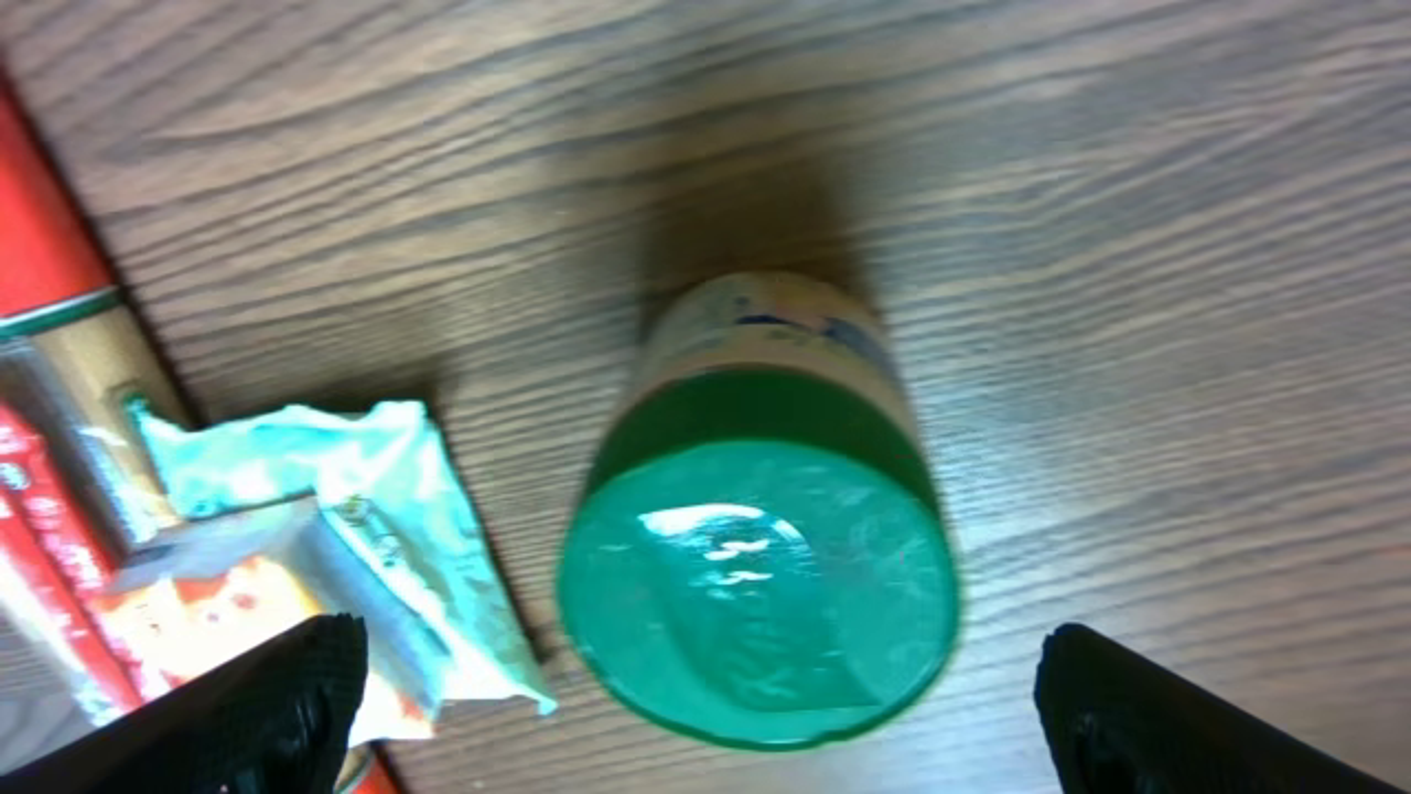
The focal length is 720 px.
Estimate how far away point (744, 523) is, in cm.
10.6
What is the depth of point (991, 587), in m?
0.211
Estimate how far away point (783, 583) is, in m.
0.109
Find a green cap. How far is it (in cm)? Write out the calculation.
Pixel: (761, 598)
Edges: (563, 560), (951, 560)
Apparent span = 951 − 563 = 388 px
Physical span ≈ 6.0 cm
Distance from the camera = focal length × physical span / apparent span = 720 × 6.0 / 388 = 11.1 cm
